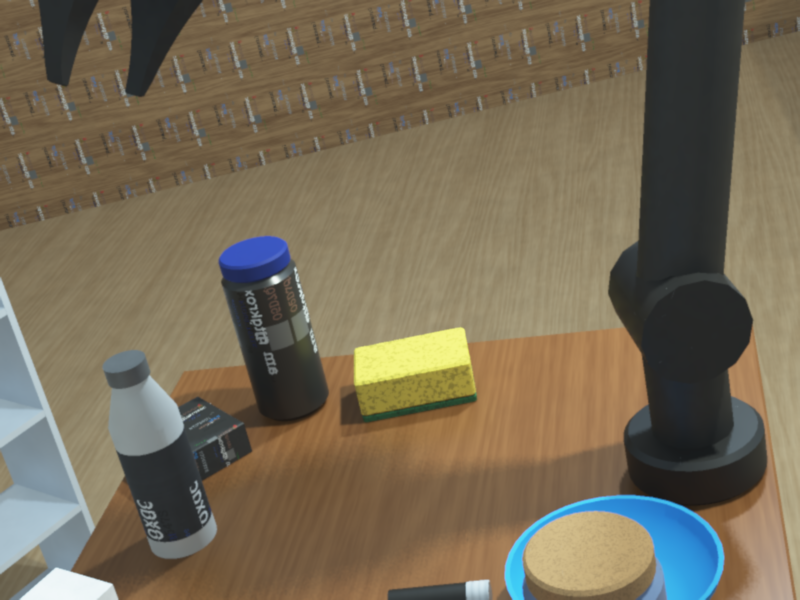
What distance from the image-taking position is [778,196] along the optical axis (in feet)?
9.809

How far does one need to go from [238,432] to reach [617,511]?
1.092ft

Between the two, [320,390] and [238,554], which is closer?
[238,554]

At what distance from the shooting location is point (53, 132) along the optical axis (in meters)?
3.739

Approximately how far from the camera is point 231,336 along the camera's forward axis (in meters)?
2.921

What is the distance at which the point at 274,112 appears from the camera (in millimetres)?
3818

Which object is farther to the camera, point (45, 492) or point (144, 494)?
point (45, 492)

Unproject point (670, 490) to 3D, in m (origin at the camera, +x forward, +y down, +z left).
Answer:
(0.882, 0.127, -0.181)

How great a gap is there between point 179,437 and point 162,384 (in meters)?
1.896

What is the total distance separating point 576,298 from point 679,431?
1.884 m

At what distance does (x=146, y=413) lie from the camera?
905mm

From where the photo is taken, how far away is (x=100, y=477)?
2.503 metres

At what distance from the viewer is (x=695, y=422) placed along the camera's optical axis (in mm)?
873

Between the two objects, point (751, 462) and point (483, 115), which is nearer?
point (751, 462)

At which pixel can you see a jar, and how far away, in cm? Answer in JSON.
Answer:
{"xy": [273, 328], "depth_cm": 104.5}

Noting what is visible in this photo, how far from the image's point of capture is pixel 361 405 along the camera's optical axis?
1.056m

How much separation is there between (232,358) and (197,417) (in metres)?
1.769

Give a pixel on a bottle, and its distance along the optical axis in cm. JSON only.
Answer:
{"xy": [157, 459], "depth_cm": 91.5}

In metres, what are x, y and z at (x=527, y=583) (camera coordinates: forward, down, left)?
(0.658, 0.141, -0.064)
